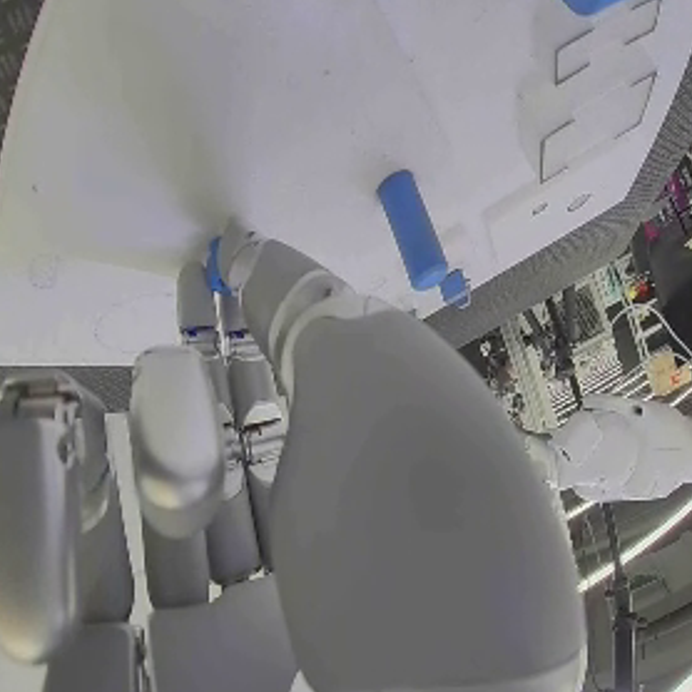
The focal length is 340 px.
farther from viewpoint pixel [481, 260] vs pixel [558, 265]: pixel [558, 265]
more distant: pixel [451, 78] or pixel [484, 143]: pixel [484, 143]
pixel [130, 240] depth value: 11.8 centimetres
